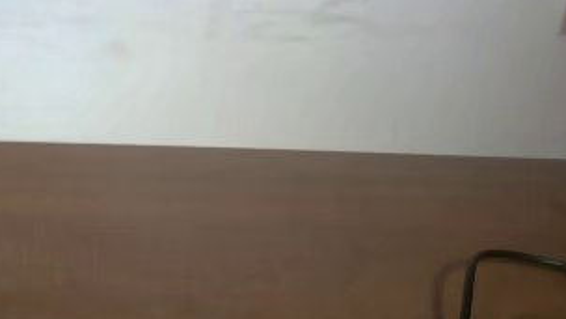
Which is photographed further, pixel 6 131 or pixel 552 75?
pixel 552 75

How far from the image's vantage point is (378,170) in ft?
2.04

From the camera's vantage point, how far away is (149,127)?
2.054 feet

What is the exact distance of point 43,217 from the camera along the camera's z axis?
1.570 feet

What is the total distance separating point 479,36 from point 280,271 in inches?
12.94

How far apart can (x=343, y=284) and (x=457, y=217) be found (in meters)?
0.16

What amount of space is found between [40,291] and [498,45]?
48.4 centimetres

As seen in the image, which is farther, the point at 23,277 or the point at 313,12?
the point at 313,12

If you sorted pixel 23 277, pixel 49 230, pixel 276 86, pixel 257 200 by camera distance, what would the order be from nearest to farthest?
pixel 23 277, pixel 49 230, pixel 257 200, pixel 276 86

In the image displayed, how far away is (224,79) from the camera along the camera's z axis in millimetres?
615

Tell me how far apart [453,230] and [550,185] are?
0.515 feet

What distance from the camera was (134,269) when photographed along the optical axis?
423mm

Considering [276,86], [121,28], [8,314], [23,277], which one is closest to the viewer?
[8,314]

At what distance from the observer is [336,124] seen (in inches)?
25.49

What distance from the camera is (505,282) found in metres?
0.46

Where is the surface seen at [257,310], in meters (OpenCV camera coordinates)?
(-0.017, 0.100, 0.395)

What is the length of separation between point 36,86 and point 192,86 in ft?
0.52

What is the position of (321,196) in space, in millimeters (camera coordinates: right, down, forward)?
(32, 35, 557)

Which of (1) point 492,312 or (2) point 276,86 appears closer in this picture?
(1) point 492,312

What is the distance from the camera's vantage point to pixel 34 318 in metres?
0.36

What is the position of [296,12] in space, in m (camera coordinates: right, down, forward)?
(0.010, -0.137, 0.598)

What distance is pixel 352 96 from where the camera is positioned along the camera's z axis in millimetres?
637

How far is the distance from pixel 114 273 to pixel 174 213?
101 mm
